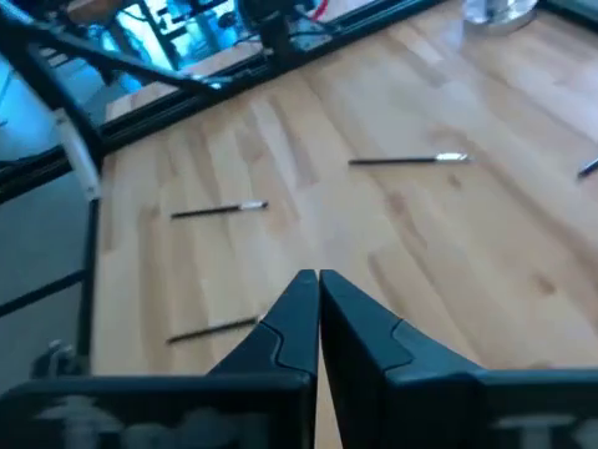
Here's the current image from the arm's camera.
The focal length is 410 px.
| the surface at column 26, row 188 vs the surface at column 482, row 316 farther | the surface at column 26, row 188 |
| the surface at column 506, row 48 vs the surface at column 50, row 339 farther | the surface at column 50, row 339 |
| the surface at column 232, row 190 vs the surface at column 57, row 286 farther | the surface at column 57, row 286 |
